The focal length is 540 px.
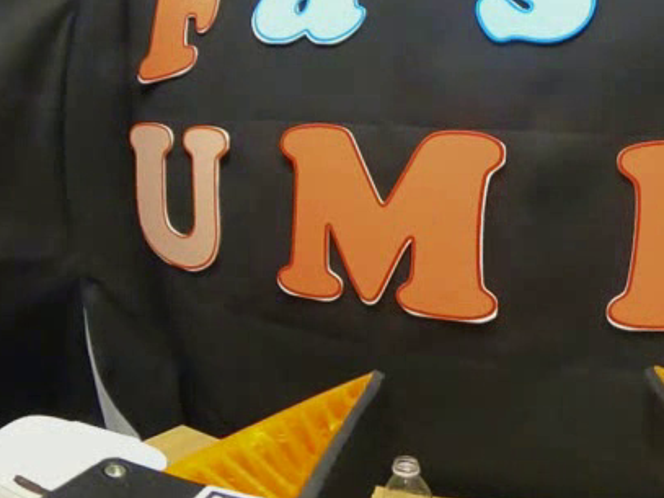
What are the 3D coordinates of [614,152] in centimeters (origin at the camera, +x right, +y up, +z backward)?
(36.0, 13.5, -58.9)

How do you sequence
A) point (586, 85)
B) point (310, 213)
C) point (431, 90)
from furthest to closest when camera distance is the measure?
point (310, 213) > point (431, 90) > point (586, 85)

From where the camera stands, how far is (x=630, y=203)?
1.930 ft

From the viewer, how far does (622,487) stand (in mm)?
641

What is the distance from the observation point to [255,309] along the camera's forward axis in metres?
0.889

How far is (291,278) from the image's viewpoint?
840mm

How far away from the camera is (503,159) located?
2.156 feet

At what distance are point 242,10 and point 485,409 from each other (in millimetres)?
827

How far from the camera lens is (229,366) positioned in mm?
945

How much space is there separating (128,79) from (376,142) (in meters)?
0.582

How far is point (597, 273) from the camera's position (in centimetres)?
62.1

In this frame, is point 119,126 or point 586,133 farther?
point 119,126

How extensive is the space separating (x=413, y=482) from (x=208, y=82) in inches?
29.94

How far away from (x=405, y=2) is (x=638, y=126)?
1.323ft

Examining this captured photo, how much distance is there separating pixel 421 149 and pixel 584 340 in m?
0.376

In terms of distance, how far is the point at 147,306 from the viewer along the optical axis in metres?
0.996

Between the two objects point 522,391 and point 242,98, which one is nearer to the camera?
point 522,391

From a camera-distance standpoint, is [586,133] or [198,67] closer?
[586,133]

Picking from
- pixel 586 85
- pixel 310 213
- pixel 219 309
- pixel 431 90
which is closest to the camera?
pixel 586 85

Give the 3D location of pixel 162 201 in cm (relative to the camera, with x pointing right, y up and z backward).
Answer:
(-32.1, 8.2, -94.4)

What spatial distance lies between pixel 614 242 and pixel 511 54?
0.325 metres

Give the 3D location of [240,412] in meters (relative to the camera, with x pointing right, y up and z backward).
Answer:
(-0.194, -0.352, -0.957)

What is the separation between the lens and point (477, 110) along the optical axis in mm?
665
